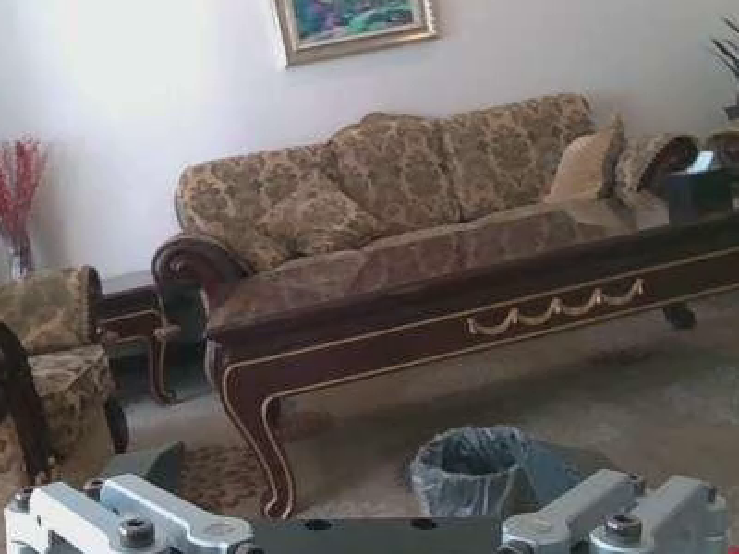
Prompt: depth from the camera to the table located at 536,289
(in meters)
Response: 1.799

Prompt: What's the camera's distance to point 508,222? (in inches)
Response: 100.5

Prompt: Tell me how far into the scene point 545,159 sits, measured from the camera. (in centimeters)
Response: 356.9

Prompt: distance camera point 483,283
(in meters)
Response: 1.761

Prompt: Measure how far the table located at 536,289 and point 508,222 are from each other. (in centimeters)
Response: 78.8

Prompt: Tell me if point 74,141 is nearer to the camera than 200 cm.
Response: No

